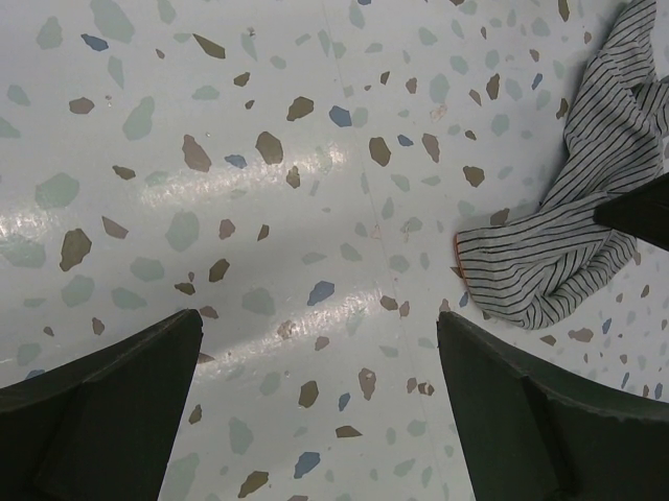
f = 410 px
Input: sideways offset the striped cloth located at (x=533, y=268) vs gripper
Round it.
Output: It comes to 14 cm right.
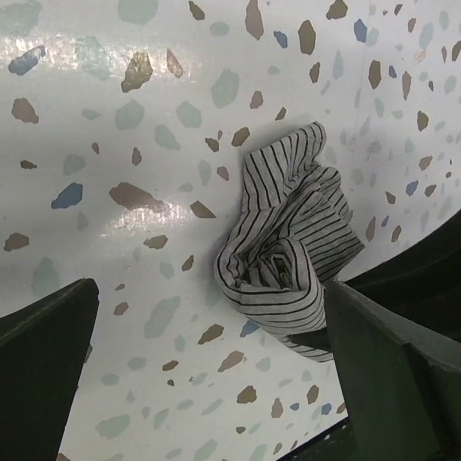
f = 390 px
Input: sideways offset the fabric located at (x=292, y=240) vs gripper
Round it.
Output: It comes to 4 cm right.
